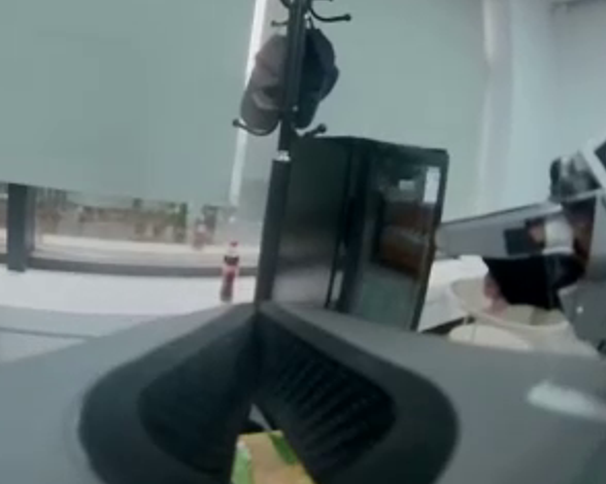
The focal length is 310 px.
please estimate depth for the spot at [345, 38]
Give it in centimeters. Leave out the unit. 120.9
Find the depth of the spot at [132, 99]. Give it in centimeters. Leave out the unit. 87.5
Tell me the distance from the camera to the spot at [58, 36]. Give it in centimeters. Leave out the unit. 66.2
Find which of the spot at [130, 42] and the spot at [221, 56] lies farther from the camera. spot at [221, 56]
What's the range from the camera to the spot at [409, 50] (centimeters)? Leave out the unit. 142.4
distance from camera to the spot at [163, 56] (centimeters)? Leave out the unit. 87.4
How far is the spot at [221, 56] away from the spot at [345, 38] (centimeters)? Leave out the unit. 60.7
